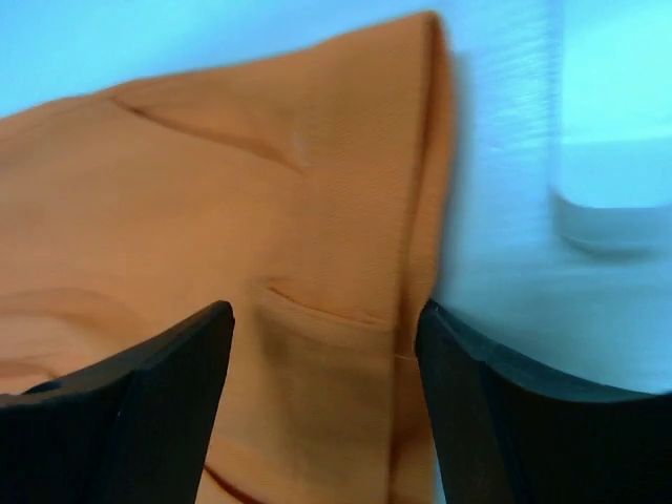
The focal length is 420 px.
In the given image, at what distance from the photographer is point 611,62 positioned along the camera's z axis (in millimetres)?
110

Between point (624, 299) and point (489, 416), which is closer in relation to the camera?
point (489, 416)

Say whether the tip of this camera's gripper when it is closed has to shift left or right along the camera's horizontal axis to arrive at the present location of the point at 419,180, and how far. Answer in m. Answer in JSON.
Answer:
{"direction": "right", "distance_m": 0.030}

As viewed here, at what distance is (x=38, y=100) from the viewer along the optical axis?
0.886 feet

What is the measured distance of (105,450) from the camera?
6.8 cm

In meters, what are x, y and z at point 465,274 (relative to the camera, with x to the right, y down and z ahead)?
(0.042, 0.006, 0.138)

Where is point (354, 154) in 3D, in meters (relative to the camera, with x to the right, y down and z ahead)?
(0.005, -0.032, 0.131)

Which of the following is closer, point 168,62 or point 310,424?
point 310,424

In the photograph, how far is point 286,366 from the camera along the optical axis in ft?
0.493

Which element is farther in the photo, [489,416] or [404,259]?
[404,259]

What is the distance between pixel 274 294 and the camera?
0.149 meters

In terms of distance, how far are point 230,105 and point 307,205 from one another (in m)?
0.055

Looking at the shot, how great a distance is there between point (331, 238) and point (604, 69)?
9.0cm

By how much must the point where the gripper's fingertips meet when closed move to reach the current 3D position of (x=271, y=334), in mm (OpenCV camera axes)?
(-19, 10, 3)

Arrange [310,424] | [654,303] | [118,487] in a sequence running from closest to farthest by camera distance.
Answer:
[118,487] < [654,303] < [310,424]

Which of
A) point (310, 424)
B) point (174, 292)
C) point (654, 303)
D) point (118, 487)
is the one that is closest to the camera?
point (118, 487)

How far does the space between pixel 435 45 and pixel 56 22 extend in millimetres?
248

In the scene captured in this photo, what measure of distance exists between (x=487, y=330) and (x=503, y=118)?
67mm

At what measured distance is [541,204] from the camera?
0.123 m

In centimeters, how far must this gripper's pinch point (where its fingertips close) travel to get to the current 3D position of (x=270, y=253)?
2.9

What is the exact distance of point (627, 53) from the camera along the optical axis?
4.23 inches

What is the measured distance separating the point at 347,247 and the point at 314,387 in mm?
51

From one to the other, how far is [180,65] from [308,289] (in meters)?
0.133

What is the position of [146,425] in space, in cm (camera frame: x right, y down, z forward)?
(-3.8, 3.4, 8.1)

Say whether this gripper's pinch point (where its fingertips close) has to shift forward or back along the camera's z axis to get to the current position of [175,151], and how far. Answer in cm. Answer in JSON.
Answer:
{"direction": "forward", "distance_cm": 2.9}

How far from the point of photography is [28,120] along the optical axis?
0.220 m

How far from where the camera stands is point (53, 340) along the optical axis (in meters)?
0.216
